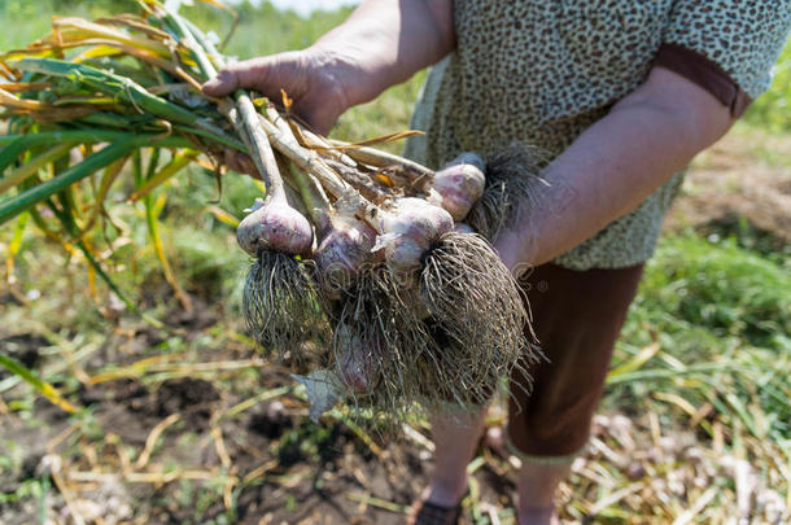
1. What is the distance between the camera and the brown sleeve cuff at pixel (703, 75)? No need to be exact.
About 85 centimetres.
